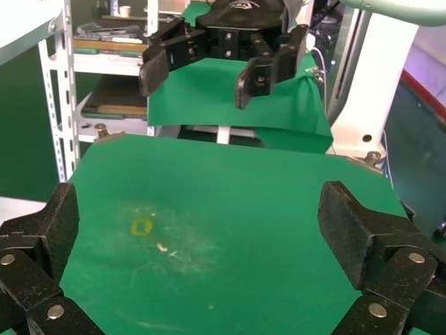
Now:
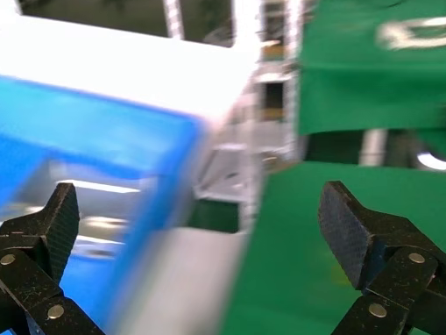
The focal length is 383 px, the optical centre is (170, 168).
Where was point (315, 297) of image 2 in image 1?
[108, 243]
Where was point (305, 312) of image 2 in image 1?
[94, 256]
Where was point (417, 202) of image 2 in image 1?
[220, 166]
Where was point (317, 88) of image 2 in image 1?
[172, 83]
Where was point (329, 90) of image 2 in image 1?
[182, 86]
